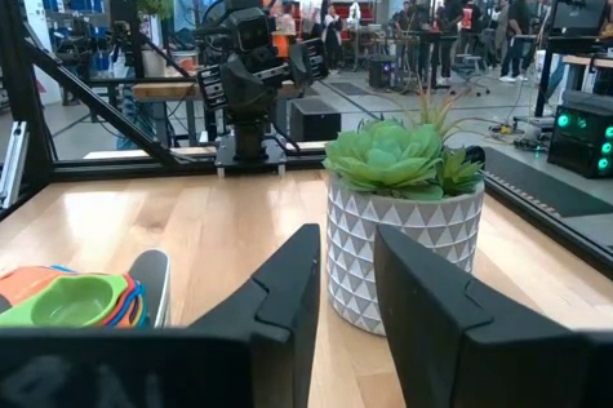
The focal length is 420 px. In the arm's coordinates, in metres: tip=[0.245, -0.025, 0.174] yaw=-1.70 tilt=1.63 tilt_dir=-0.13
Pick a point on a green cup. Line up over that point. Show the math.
Green cup: at (78, 298)
Going straight down, the gripper lands: below the picture
Offset right in the picture ~ -0.165 m
Offset up in the picture ~ 0.138 m
Picture right, in the arm's axes = (cos(yaw), sin(yaw)) = (cos(-1.70), sin(-1.70)) = (-0.129, -0.992)
Picture up, in the arm's axes = (-sin(yaw), cos(yaw)) = (0.992, -0.129)
Move = offset right * picture right + offset up * picture up = -0.165 * (-0.129, -0.992) + 0.138 * (0.992, -0.129) = (0.158, 0.146) m
New position = tip + move = (0.245, -0.025) + (0.158, 0.146) = (0.403, 0.121) m
Distance to move = sqrt(0.158**2 + 0.146**2) = 0.215 m
Already lined up (within 0.02 m)? 0.215 >= 0.02, so no
